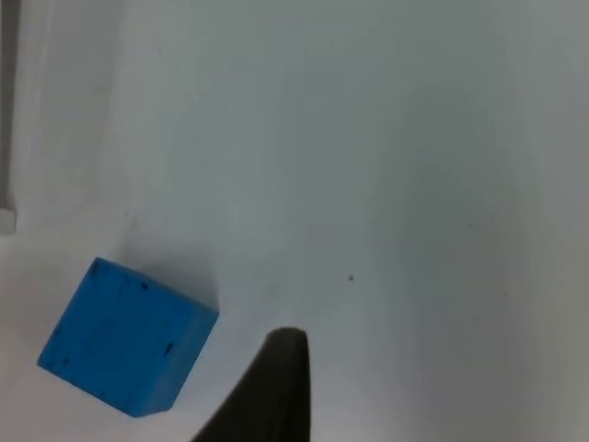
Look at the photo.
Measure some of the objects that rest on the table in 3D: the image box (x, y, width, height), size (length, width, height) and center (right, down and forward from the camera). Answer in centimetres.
blue cube: [38, 258, 180, 160]; [5.1, 5.1, 5.0]; [-6.9, 5.2, 32.8] cm

